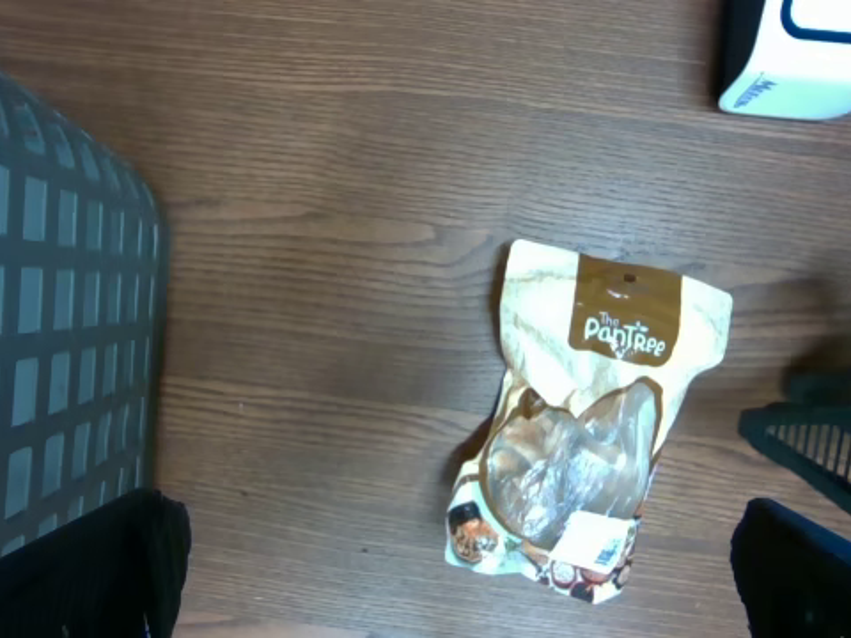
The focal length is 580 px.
**To move the grey basket at <27, 231> closer to the middle of the picture, which way would it have to go, left or right?**
right

**If the gripper needs to retreat from the barcode, does it go left or right from the camera's viewpoint?**
left

